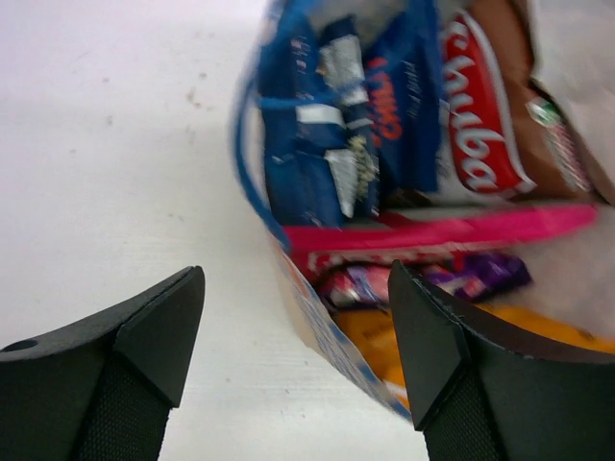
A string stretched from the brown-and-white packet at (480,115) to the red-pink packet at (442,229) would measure four inches.
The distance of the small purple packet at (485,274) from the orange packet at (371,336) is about four inches.
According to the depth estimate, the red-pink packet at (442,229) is nine inches from the camera.
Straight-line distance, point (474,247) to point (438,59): five inches.
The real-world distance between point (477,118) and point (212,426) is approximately fifteen inches.
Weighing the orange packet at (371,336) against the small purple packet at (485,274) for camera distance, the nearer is the orange packet.
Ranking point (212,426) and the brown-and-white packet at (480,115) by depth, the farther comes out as point (212,426).
